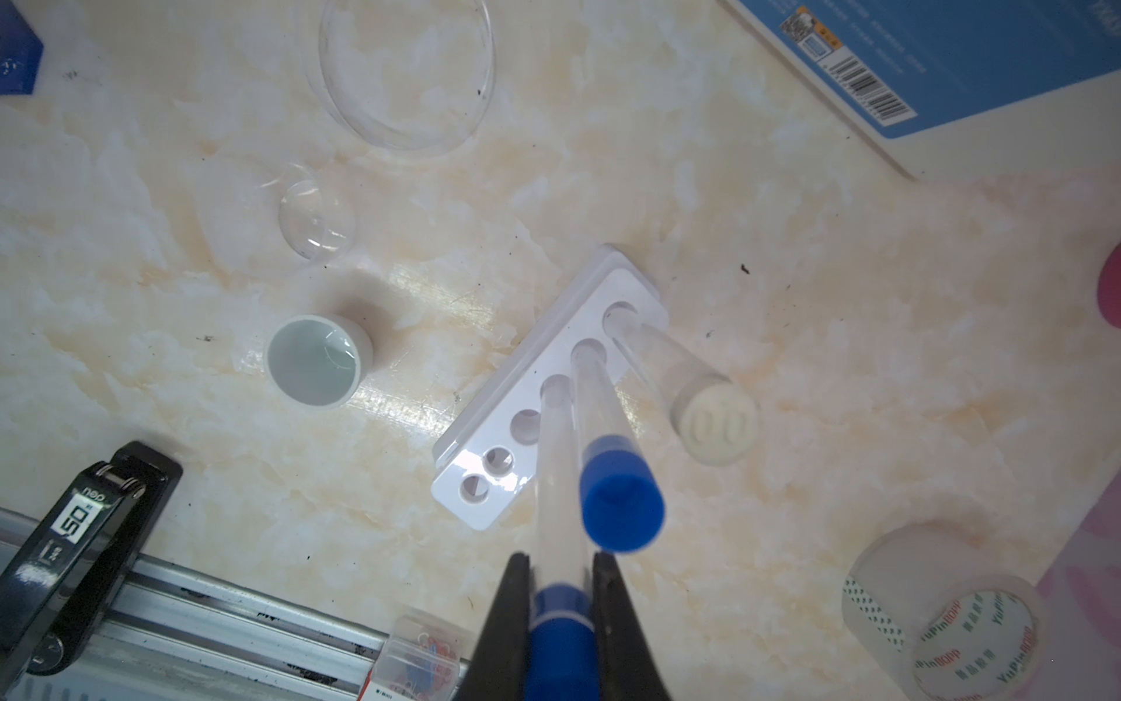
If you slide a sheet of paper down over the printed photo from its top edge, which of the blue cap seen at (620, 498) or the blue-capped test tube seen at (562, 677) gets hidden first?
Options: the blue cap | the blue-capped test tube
the blue cap
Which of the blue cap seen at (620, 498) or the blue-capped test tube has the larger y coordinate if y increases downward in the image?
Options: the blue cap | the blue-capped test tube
the blue-capped test tube
